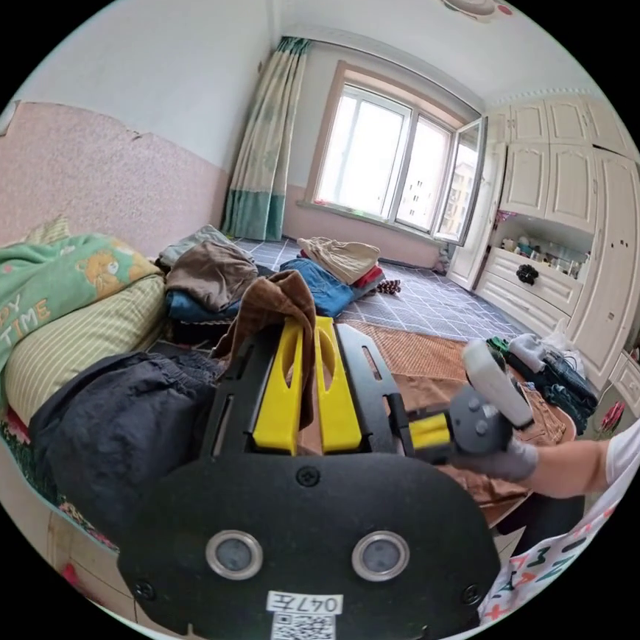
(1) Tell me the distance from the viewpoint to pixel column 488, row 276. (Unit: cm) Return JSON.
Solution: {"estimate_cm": 239.6}
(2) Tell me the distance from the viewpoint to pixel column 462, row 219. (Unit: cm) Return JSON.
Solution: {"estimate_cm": 270.8}
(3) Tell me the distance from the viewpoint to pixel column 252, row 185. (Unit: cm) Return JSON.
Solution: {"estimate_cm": 227.2}
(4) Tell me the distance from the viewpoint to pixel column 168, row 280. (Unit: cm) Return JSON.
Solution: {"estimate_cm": 62.1}
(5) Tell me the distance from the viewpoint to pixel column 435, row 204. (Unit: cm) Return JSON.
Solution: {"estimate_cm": 322.1}
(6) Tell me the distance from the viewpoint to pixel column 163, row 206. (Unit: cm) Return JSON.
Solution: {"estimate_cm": 114.7}
